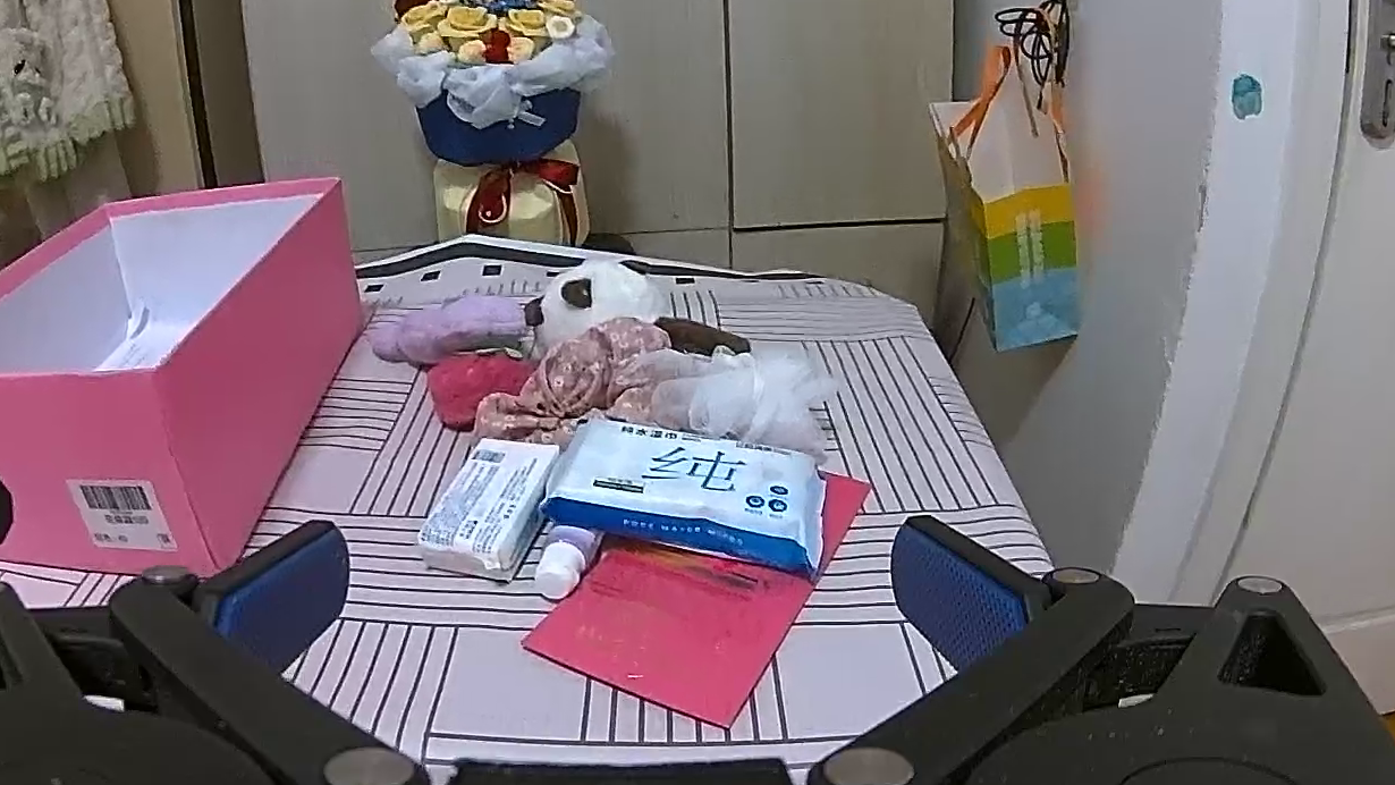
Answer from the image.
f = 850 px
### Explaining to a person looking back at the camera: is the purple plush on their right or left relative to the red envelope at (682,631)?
right

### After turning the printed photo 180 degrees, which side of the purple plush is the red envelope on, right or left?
left

